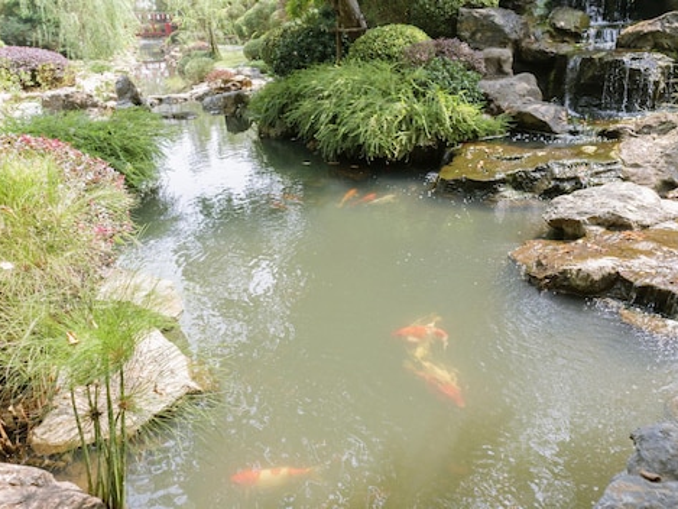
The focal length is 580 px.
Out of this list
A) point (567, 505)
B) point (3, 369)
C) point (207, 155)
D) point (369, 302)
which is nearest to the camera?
point (567, 505)

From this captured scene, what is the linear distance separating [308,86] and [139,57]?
75.4ft

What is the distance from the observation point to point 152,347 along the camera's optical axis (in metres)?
3.58

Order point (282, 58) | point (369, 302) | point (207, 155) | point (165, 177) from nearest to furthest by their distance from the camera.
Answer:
1. point (369, 302)
2. point (165, 177)
3. point (207, 155)
4. point (282, 58)

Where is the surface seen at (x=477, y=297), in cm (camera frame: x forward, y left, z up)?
(448, -109, -34)

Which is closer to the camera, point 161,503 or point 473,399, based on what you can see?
point 161,503

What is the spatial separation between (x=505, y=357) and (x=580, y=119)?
663 cm

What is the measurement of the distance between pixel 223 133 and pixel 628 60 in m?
7.53

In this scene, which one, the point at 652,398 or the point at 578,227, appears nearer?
the point at 652,398

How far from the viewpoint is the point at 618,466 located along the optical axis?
2769 millimetres

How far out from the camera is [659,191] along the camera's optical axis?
6.22 meters

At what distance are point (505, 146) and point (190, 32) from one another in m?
22.8

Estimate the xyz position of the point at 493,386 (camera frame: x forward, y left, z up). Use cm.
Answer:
(344, -94, -80)

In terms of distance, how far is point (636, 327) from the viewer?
12.6ft

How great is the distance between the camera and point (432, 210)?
646 centimetres

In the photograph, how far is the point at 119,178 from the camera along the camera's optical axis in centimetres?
554

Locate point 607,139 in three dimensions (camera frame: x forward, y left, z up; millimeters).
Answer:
(7896, -3791, 1621)

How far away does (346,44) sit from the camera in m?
11.2

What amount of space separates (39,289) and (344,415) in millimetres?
1693

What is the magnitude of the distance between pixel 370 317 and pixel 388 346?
43 cm

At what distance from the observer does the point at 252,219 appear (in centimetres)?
657

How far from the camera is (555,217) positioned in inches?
209

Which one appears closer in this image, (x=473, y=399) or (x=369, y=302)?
(x=473, y=399)
